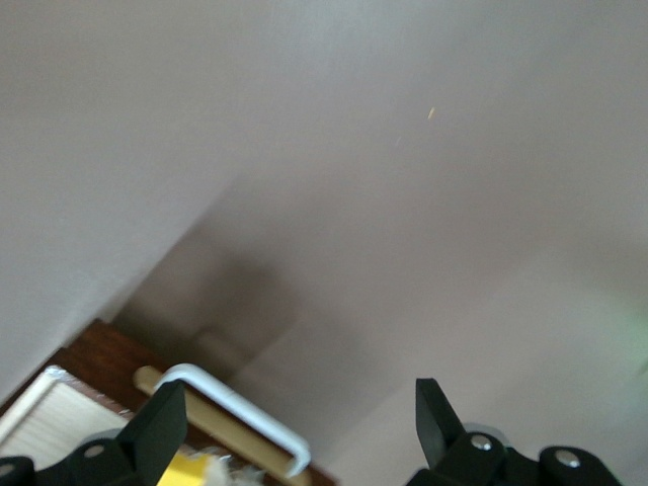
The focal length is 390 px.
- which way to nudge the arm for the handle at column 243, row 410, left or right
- Left.
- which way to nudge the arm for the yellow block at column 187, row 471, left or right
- Left.
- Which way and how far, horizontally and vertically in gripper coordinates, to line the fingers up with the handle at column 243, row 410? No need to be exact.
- Left by 6 cm, down by 12 cm.
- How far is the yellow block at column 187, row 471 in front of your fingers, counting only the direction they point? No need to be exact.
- Approximately 18 cm.
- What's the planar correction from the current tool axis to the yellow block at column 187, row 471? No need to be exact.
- Left by 12 cm, down by 17 cm.
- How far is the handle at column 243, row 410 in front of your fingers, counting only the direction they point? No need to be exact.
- Approximately 19 cm.
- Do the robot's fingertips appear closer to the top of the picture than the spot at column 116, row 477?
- Yes.
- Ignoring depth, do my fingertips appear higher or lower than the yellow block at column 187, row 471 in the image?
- Higher.
